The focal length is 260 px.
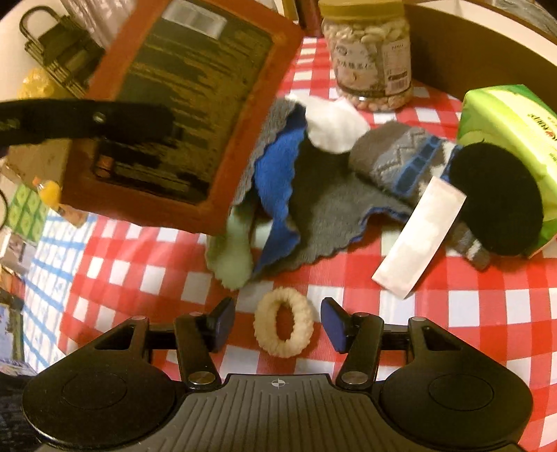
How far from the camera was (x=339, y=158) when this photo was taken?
203 mm

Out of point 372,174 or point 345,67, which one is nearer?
point 372,174

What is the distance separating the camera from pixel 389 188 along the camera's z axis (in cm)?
18.1

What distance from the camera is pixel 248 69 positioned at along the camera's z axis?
11.3cm

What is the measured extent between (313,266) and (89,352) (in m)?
0.166

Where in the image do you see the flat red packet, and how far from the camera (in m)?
[217,116], 0.120 m

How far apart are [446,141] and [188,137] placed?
21.5cm

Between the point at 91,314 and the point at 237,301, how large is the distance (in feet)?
0.611

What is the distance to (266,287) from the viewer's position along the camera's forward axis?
20.3 cm

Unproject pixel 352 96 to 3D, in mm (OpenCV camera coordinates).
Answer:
(88, -169, 266)

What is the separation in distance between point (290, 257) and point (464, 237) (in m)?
0.138

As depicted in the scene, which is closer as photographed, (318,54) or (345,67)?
(345,67)

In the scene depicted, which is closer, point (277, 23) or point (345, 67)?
point (277, 23)

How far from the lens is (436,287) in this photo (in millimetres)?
165

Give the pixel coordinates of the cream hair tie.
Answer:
[284,327]

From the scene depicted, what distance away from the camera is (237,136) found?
5.19 inches

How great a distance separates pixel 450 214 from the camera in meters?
0.153

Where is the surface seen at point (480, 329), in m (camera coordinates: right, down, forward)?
(0.147, 0.065, 0.139)

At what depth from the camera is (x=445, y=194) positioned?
15.4cm
